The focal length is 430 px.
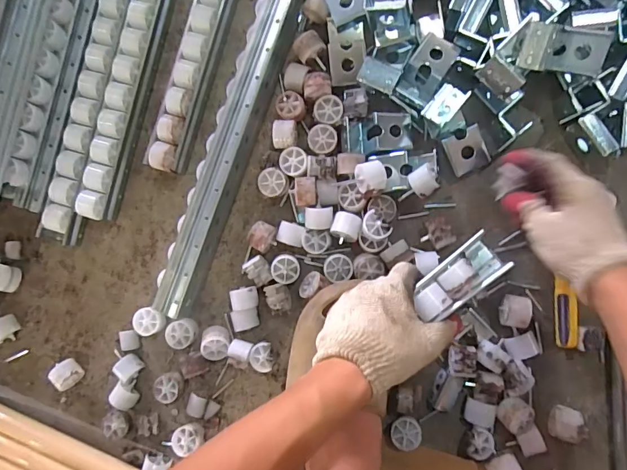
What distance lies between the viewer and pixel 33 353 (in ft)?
1.928

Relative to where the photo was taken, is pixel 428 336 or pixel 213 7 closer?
pixel 428 336

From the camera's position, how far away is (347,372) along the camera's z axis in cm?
34.7

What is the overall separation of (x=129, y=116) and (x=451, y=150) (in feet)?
1.329

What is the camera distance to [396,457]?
0.510 metres

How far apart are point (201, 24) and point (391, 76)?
0.807 feet

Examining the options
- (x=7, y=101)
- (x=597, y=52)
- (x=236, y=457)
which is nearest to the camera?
(x=236, y=457)

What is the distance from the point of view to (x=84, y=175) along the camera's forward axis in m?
0.544

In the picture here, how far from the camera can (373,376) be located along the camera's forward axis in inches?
13.77

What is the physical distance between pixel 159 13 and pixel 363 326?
1.554 ft

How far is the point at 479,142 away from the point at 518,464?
36.7 centimetres

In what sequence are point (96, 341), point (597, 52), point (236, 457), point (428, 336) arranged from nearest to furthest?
point (236, 457), point (428, 336), point (597, 52), point (96, 341)

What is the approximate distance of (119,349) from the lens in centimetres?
57.2

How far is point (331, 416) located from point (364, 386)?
0.036 meters

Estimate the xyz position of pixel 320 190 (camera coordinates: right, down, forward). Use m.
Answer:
(0.009, -0.054, 0.522)

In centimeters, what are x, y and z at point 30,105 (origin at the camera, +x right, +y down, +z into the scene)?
(-35.0, -16.1, 52.9)

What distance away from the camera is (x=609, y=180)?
497 millimetres

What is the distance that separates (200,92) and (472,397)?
1.642 feet

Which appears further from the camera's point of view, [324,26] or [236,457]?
[324,26]

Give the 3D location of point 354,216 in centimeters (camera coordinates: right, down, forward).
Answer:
(4.9, -2.2, 51.0)

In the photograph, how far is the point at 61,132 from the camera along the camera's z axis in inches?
21.77

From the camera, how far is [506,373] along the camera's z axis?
0.482 metres

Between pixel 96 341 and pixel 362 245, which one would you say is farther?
pixel 96 341
